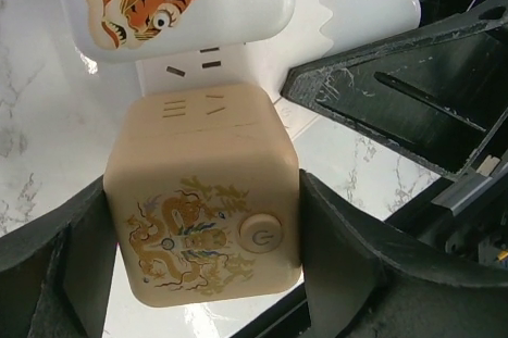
Grasp planning: width of the beige cube? (Unit: mm)

About 53 millimetres.

Range to the power strip? (Unit: mm)

Approximately 164 millimetres.

Give me the range from the camera to the beige cube. (Unit: mm)

Approximately 118 millimetres.

